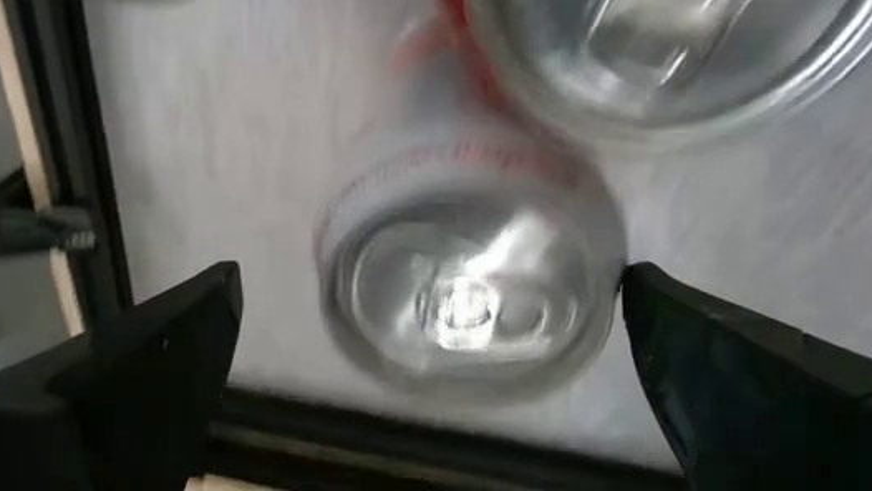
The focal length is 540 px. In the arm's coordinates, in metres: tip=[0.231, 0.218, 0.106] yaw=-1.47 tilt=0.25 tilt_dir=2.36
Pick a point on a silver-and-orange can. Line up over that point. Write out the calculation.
Silver-and-orange can: pixel (473, 292)
Where the gripper would land: (434, 290)
Offset right in the image ≈ 0.007 m
Offset up in the image ≈ 0.002 m
Image right, in the arm's axes = (cos(yaw), sin(yaw)) = (cos(-1.47), sin(-1.47)) = (0.101, -0.995)
Image up, in the arm's axes = (-sin(yaw), cos(yaw)) = (0.995, 0.101)
Move = offset right · image right + offset up · image up = 0.007 · (0.101, -0.995) + 0.002 · (0.995, 0.101) = (0.003, -0.007) m
Target = tip + move = (0.231, 0.218) + (0.003, -0.007) = (0.234, 0.211) m
Length of the move = √(0.003² + (-0.007)²) = 0.008 m
Lined up before the move (within 0.02 m)? 0.008 < 0.02, so yes
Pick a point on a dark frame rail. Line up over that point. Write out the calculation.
Dark frame rail: pixel (50, 143)
Where the gripper would land: (434, 290)
Offset right in the image ≈ -0.180 m
Offset up in the image ≈ -0.022 m (as if seen from straight overhead; perspective puts the point's pixel above the landing spot)
Image right, in the arm's axes = (cos(yaw), sin(yaw)) = (cos(-1.47), sin(-1.47)) = (0.101, -0.995)
Image up, in the arm's axes = (-sin(yaw), cos(yaw)) = (0.995, 0.101)
Move = offset right · image right + offset up · image up = -0.180 · (0.101, -0.995) + (-0.022) · (0.995, 0.101) = (-0.040, 0.177) m
Target = tip + move = (0.231, 0.218) + (-0.040, 0.177) = (0.191, 0.395) m
Length of the move = √((-0.040)² + 0.177²) = 0.181 m
Lined up before the move (within 0.02 m)? 0.181 ≥ 0.02, so no
